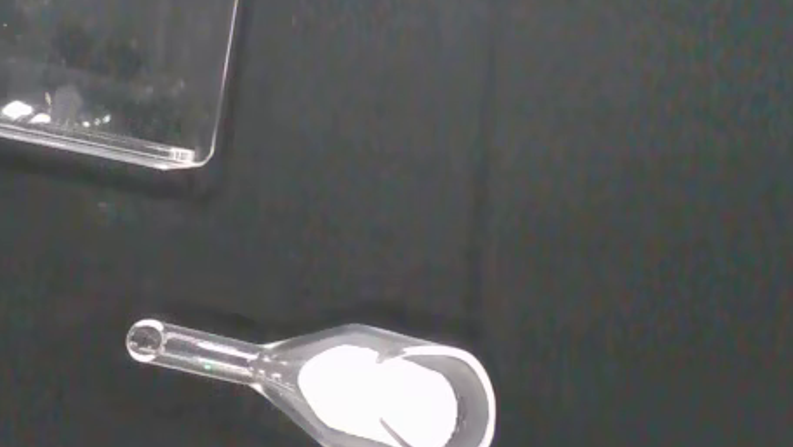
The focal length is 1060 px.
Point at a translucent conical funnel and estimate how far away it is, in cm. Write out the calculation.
Position in the image: (386, 397)
Edge pixels: (129, 333), (494, 424)
Size in the image = √((494 − 129)² + (424 − 333)²) = 376 px
Real size ≈ 10.6 cm
Distance from the camera = focal length × real size ÷ size in the image = 1060 × 10.6 ÷ 376 = 29.9 cm
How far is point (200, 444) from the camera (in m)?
0.294
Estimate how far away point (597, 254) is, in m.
0.346
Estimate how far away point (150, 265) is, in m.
0.304
